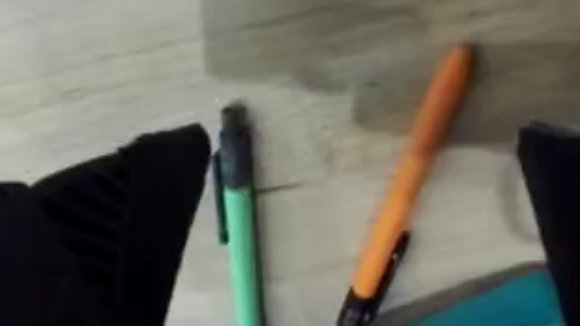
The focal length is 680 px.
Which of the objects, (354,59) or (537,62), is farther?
(354,59)

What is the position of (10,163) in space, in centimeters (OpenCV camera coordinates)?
(-12.1, 0.0, 31.3)

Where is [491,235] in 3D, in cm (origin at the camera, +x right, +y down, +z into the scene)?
(7.5, 2.7, 25.3)

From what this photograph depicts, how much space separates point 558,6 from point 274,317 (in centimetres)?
18.5

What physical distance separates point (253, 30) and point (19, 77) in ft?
0.348

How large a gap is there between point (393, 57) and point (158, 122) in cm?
10.0

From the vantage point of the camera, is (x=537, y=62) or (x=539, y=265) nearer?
(x=537, y=62)

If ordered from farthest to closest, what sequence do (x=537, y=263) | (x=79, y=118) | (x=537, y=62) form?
(x=79, y=118)
(x=537, y=263)
(x=537, y=62)

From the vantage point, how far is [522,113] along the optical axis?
0.222 meters

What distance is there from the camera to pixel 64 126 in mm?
291

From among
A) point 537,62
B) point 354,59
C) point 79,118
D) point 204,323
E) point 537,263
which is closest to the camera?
point 537,62

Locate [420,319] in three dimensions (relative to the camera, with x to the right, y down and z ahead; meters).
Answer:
(0.054, 0.064, 0.285)

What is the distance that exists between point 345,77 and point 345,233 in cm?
6.9

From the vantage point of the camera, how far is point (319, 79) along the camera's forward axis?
24.0cm

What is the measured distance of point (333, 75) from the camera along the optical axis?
0.779 ft

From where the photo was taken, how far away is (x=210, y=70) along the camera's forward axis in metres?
0.253

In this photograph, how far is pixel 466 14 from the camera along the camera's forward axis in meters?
0.210

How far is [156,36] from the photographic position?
0.252m

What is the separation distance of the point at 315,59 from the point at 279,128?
0.034 m

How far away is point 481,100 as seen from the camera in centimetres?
22.4

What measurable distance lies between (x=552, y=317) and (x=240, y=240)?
0.402 feet

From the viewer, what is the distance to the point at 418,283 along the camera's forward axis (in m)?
0.277
